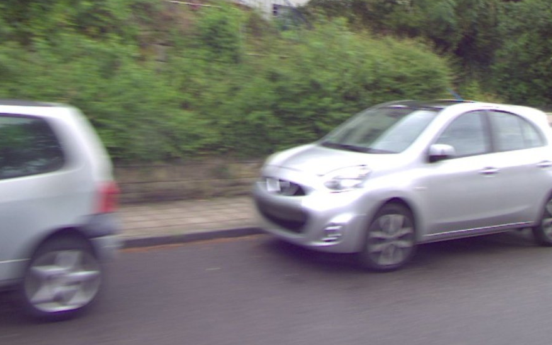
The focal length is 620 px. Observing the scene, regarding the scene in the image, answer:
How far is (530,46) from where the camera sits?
533 inches

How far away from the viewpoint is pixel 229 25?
9.96 m

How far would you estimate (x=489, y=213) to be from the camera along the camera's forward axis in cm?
655

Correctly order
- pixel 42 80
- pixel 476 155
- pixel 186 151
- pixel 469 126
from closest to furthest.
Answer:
pixel 476 155 < pixel 469 126 < pixel 42 80 < pixel 186 151

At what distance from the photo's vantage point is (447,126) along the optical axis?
316 inches

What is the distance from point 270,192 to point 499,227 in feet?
10.1

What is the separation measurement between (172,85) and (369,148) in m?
3.52

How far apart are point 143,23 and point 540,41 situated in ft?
28.8

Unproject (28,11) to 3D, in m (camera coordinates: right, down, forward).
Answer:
(-3.66, -2.28, 8.79)

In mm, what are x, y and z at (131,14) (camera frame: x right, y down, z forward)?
(-2337, -2447, 9732)

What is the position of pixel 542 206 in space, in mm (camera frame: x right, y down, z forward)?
(2927, 343, 7065)

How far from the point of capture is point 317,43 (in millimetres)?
10533

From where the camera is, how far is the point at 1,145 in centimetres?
415

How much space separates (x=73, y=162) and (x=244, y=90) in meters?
5.04

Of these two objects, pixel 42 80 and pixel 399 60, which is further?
pixel 399 60

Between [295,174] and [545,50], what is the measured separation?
9.81m

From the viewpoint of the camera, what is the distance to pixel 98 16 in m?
9.38

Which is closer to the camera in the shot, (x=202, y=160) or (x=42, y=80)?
(x=42, y=80)

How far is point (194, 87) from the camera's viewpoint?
918cm

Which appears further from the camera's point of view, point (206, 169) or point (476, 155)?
point (206, 169)

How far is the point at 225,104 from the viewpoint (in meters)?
8.86

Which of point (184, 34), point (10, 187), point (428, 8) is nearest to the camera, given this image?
point (10, 187)

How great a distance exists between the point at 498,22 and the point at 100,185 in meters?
11.9
